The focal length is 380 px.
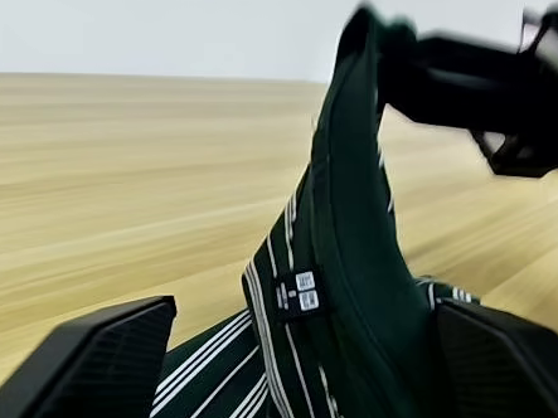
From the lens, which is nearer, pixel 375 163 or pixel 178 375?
pixel 375 163

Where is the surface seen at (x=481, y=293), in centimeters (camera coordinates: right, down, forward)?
(16.8, 7.0, 30.4)

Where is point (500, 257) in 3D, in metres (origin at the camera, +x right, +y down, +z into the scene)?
(0.219, 0.048, 0.368)

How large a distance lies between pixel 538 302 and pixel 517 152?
7.62 inches

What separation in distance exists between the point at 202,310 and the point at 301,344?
0.11 meters

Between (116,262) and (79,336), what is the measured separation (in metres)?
0.22

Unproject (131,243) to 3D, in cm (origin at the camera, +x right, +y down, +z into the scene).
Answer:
(-11.0, 2.7, 28.8)

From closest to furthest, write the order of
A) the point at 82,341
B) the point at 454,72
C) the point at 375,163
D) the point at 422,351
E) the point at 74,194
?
the point at 82,341
the point at 422,351
the point at 375,163
the point at 454,72
the point at 74,194

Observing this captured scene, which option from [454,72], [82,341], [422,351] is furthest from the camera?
[454,72]

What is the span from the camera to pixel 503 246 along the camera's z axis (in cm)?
39.3

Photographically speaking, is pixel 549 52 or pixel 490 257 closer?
pixel 549 52

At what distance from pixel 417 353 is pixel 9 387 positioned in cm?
8.8

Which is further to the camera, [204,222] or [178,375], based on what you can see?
[204,222]

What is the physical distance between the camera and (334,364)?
0.12 metres

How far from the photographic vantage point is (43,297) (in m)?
0.23

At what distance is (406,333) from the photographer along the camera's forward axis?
0.10 metres

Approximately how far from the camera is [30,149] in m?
0.41

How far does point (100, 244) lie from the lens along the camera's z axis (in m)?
0.28

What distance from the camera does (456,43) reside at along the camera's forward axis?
165 mm

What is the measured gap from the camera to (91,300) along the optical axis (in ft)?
0.75

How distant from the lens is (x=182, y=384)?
6.72 inches

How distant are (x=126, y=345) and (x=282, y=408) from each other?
10.7 cm
